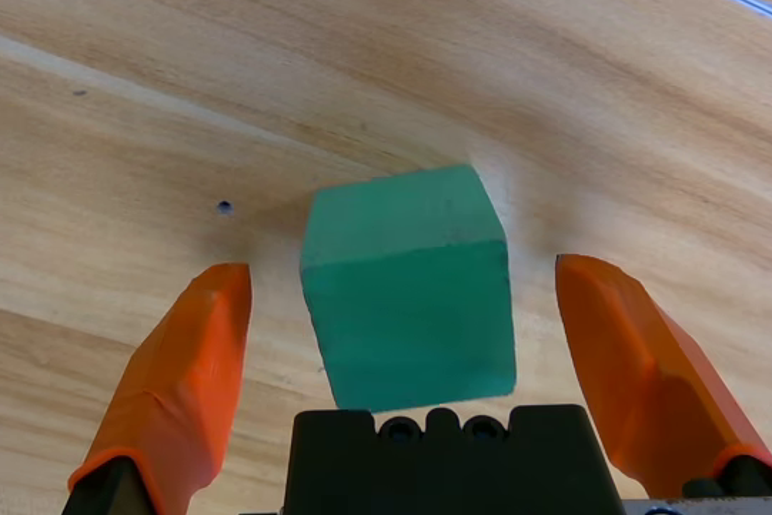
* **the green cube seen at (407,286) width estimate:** 4.0cm
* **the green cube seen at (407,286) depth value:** 11.1cm
